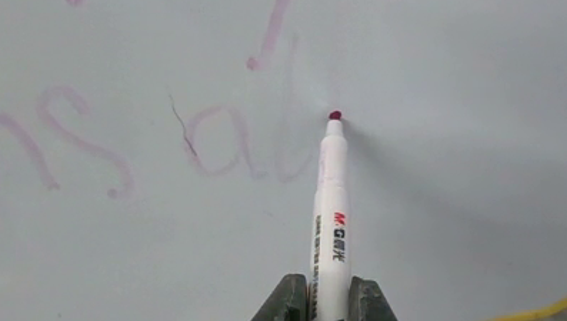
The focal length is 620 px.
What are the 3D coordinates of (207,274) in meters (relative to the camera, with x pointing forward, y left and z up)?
(0.227, 0.027, -0.042)

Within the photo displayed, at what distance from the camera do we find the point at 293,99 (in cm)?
18.4

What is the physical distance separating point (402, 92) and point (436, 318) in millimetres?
122

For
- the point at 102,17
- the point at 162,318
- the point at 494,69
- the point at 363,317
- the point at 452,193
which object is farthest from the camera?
the point at 162,318

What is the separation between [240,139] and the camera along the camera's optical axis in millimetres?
191

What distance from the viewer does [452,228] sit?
226mm

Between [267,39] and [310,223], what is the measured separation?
71 millimetres

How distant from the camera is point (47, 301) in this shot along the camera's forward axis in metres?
0.227

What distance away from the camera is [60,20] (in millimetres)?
163

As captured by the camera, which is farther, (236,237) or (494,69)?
(236,237)

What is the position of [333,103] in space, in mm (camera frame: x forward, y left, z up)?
(186, -15, 17)

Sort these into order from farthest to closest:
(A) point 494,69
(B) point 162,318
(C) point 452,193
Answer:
(B) point 162,318 > (C) point 452,193 > (A) point 494,69

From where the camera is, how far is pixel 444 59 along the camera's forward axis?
180mm

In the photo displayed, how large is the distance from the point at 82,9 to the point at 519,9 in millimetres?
116

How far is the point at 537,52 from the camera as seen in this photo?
0.182m

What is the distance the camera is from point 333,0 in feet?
0.546

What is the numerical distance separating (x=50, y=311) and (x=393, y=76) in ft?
0.487

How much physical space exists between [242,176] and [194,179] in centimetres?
1.5

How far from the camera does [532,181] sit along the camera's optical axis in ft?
0.704

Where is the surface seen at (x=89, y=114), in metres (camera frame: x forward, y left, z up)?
(0.181, 0.053, 0.012)

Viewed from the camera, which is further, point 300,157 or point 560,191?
point 560,191

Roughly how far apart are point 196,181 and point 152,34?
5.0 cm

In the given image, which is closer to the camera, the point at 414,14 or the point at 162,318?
the point at 414,14
